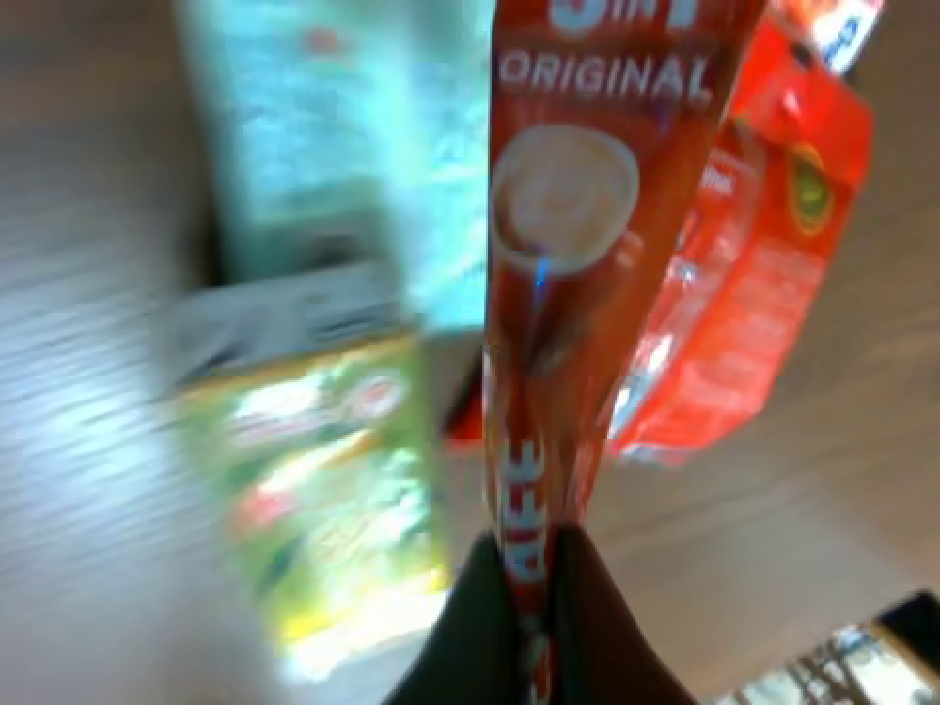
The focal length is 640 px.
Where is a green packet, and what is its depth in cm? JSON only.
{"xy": [304, 427], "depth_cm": 15.0}
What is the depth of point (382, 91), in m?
0.150
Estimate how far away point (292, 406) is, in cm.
14.6
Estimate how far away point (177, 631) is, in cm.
22.8
